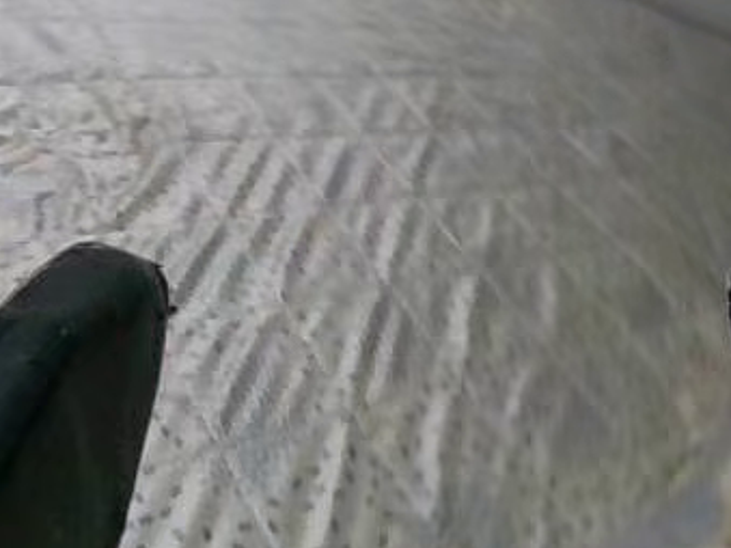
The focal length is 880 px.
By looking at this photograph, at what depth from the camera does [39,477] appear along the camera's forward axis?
0.068 metres

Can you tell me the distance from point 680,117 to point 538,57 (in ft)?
0.667

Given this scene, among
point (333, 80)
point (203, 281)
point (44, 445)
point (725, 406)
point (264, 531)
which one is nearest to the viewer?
point (44, 445)

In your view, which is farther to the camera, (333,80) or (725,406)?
(333,80)

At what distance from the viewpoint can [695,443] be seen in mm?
680

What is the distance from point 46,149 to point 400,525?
39.1cm

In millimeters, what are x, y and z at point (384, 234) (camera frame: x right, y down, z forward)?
(17, -33, 735)

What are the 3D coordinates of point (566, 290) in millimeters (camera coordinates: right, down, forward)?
(177, 14, 766)

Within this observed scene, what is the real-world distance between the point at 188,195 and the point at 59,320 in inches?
24.78

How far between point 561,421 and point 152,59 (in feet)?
1.614

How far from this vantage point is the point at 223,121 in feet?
2.554

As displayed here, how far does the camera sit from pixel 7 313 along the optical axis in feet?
0.246

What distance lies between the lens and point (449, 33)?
1.073 meters

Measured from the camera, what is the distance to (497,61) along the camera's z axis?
1055 mm

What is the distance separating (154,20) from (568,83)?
516 mm

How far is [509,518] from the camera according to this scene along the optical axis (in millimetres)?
566

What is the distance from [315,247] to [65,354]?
0.624m

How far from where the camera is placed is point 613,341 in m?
0.736

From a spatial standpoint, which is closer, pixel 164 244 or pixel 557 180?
pixel 164 244

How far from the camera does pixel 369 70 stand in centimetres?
93.4

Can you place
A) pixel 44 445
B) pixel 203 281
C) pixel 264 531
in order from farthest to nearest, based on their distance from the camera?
pixel 203 281, pixel 264 531, pixel 44 445

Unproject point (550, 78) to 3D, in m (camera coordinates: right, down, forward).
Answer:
(0.232, -0.243, 1.072)
